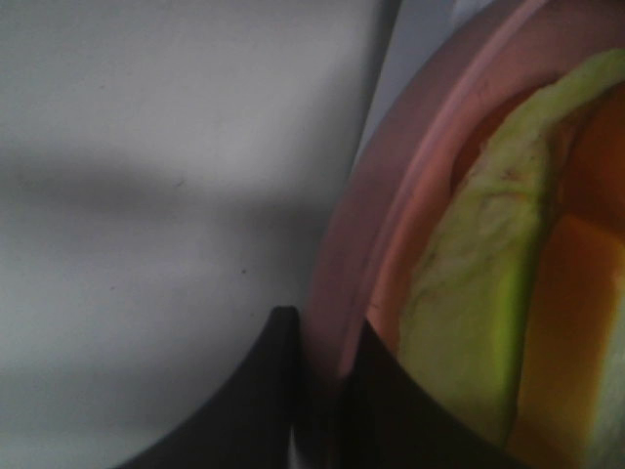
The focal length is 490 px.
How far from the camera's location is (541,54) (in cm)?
12.2

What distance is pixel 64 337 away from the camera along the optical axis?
0.16 metres

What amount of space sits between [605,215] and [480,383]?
0.05 m

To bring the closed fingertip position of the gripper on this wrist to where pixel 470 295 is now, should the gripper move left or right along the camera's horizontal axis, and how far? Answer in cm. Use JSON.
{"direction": "right", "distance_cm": 3.9}

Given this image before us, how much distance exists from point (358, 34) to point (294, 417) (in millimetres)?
138

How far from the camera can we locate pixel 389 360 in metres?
0.09

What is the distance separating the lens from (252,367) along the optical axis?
8.7cm

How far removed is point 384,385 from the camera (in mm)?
82

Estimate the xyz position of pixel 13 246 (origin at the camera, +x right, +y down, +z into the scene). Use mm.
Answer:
(-91, 9, 150)

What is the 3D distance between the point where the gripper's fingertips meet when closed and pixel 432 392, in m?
0.03

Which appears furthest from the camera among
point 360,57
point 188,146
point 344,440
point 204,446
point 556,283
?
point 360,57

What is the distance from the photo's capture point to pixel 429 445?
0.06 m

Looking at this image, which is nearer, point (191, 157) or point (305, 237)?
point (191, 157)

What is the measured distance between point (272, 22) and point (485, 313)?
0.12m

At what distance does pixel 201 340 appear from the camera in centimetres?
18.8

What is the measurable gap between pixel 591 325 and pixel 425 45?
3.71 inches

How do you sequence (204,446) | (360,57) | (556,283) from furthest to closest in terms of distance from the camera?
1. (360,57)
2. (556,283)
3. (204,446)

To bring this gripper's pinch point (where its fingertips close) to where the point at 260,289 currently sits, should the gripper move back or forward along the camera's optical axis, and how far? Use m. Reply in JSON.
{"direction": "forward", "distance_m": 0.074}

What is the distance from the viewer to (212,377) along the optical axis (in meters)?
0.19

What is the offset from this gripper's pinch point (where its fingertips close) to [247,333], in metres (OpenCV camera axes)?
(-0.026, 0.016, 0.076)

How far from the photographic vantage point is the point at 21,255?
151mm

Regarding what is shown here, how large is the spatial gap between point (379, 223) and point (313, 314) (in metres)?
0.02

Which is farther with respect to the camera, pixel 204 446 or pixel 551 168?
pixel 551 168

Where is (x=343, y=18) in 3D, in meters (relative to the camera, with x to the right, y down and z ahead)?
(0.011, -0.072, 0.178)

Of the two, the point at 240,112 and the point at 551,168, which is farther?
the point at 240,112

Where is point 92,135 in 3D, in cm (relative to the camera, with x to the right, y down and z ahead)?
(-6.8, -2.5, 15.2)

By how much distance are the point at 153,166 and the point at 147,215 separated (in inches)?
0.66
